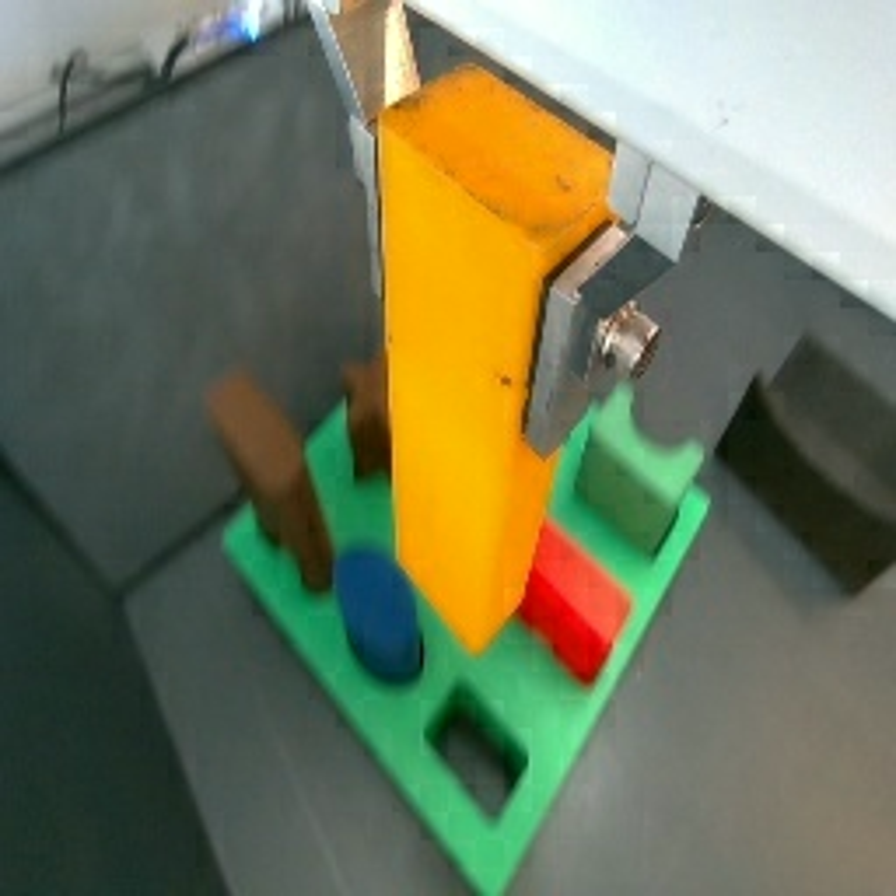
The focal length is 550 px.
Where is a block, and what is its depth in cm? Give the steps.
Pixel: (635, 484)
Endpoints: (598, 514), (657, 444)
Apparent size = √((657 - 598)² + (514 - 444)²) = 92 px
Real size ≈ 5.5 cm
Depth = focal length × real size / apparent size = 550 × 5.5 / 92 = 32.9 cm
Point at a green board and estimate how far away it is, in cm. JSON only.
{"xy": [519, 687], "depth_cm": 31.3}
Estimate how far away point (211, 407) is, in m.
0.275
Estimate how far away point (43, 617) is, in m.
0.313
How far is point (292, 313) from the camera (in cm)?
42.6
